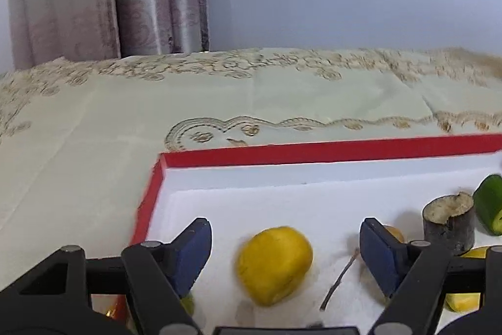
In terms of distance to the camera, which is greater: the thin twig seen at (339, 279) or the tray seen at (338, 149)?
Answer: The tray, it's more distant.
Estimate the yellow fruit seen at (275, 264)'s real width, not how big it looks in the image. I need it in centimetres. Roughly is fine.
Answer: That'd be about 5cm.
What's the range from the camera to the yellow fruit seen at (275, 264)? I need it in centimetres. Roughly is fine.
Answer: 19cm.
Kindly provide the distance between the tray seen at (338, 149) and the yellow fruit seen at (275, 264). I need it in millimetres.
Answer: Roughly 119mm.
